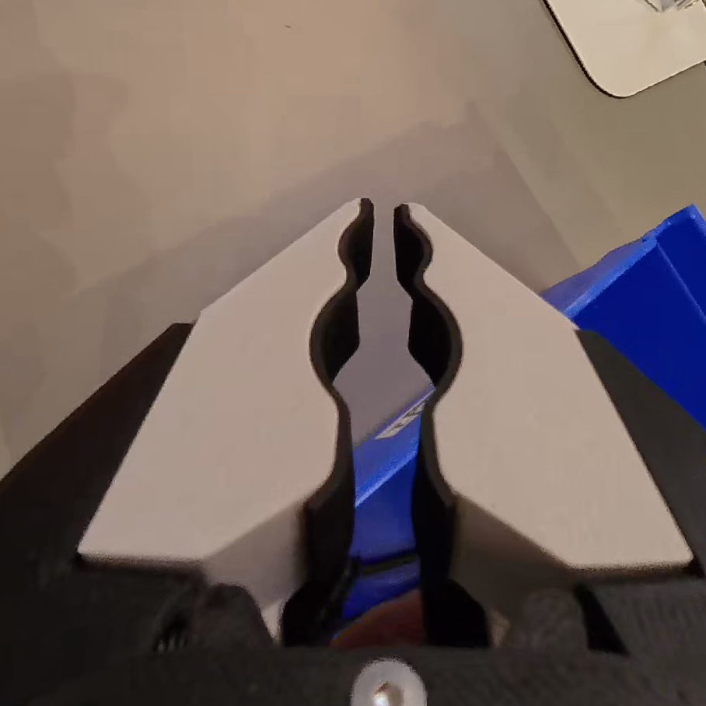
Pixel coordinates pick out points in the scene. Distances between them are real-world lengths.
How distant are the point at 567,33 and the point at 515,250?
0.175 meters

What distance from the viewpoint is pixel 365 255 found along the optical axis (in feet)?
0.415

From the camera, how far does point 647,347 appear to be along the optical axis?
33.8 centimetres

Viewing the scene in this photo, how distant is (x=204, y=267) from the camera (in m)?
0.294

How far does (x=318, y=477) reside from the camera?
7.5cm

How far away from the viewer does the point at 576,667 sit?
0.180 ft

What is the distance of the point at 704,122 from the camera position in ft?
1.478

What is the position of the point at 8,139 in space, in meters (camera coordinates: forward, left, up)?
(0.269, 0.147, 0.094)

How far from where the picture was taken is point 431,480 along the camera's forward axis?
7.4cm

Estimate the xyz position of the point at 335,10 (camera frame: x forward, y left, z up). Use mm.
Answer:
(340, 9, 199)

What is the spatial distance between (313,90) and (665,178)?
264mm

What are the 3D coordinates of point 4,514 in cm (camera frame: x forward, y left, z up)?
(7.3, 3.7, -1.7)

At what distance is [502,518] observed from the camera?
7.0cm

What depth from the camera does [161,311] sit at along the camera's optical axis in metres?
0.284
